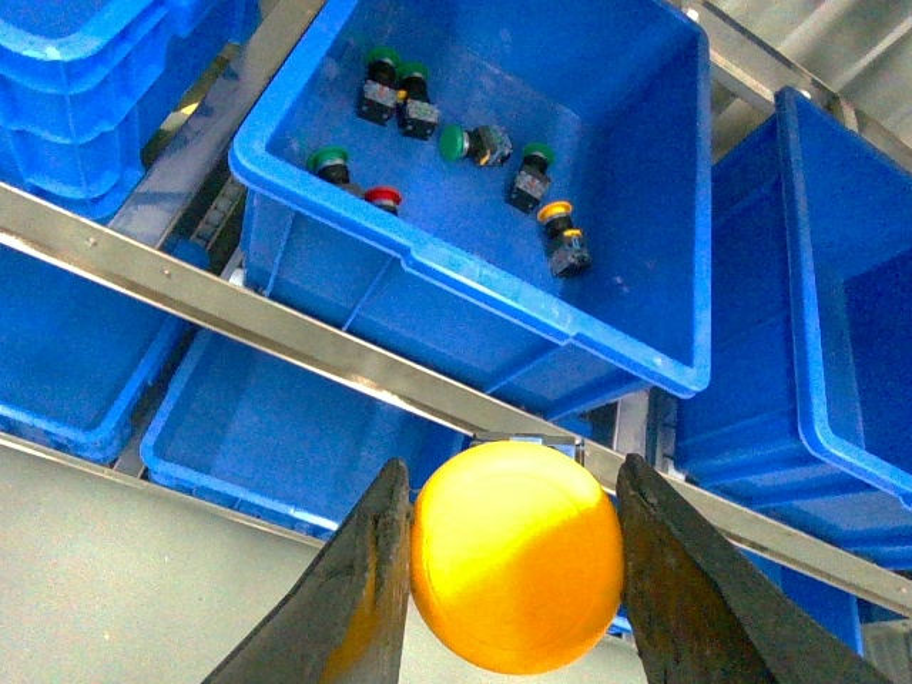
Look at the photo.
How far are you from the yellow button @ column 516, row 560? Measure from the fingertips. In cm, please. Distance is 1.7 centimeters.
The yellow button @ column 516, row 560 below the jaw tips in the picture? Yes.
